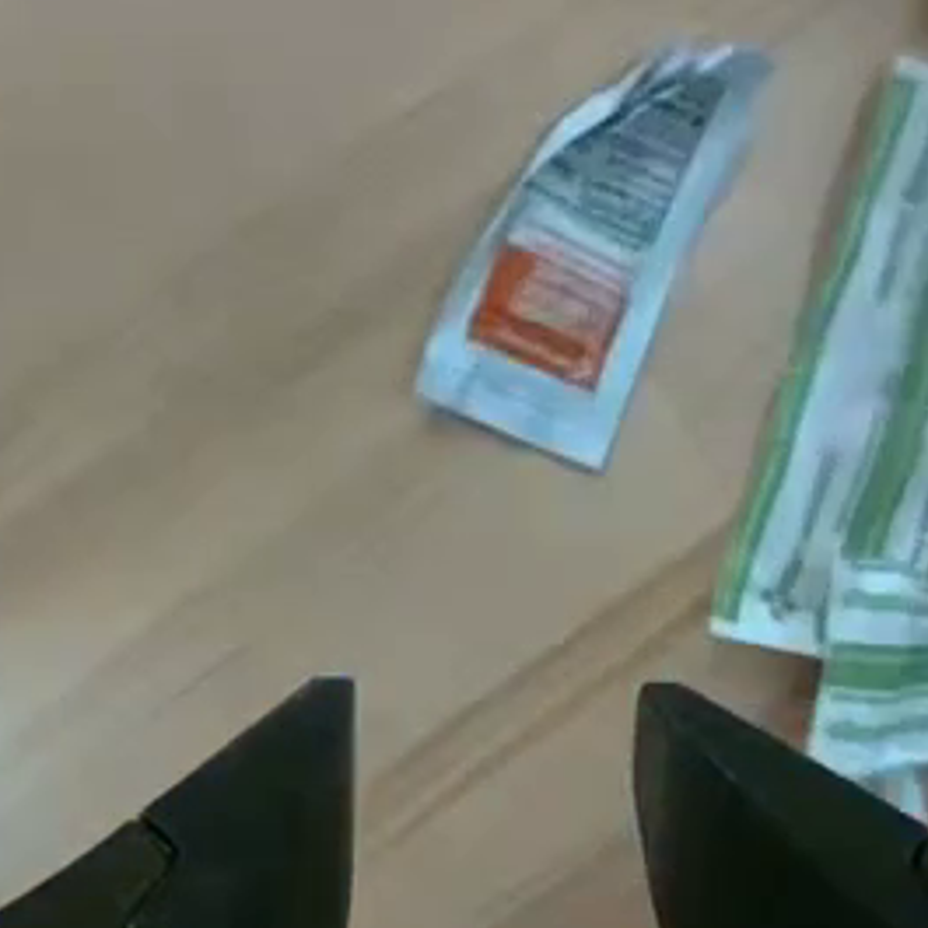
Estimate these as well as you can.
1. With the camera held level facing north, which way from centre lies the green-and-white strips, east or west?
east
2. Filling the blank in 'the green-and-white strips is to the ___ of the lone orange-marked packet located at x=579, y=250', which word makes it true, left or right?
right
